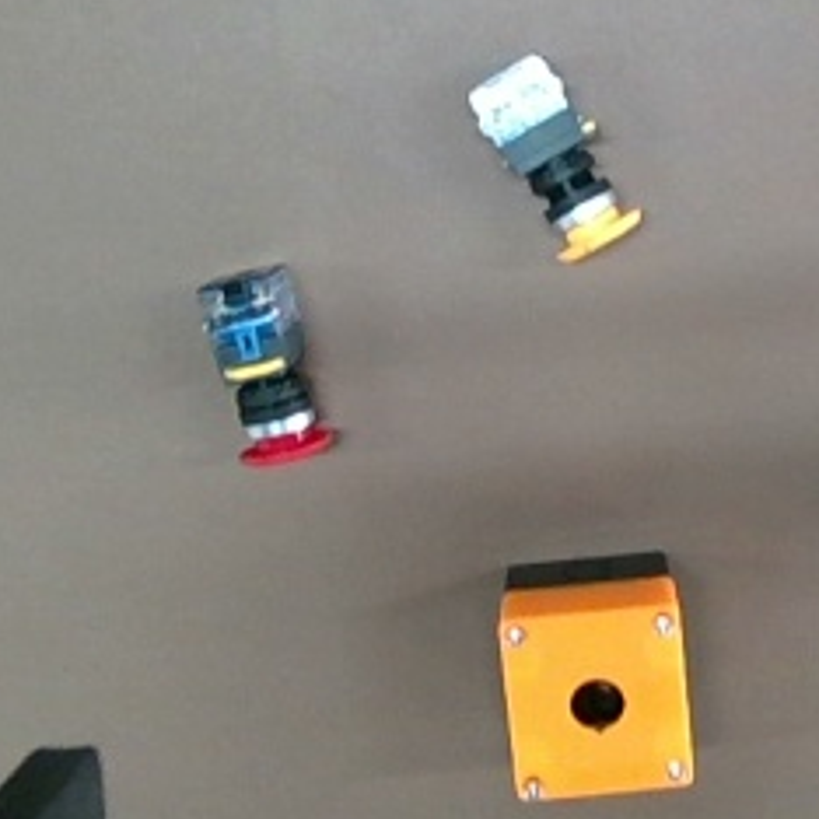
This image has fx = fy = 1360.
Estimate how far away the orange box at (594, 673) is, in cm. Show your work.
Physical span ≈ 9.2 cm
Endpoints: (585, 562), (605, 792)
Span in the image = √((605 − 585)² + (792 − 562)²) = 231 px
Depth = focal length × physical span ÷ span in the image = 1360 × 9.2 ÷ 231 = 54.2 cm
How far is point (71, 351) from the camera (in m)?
0.571
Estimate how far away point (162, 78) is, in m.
0.553
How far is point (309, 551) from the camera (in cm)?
58.9
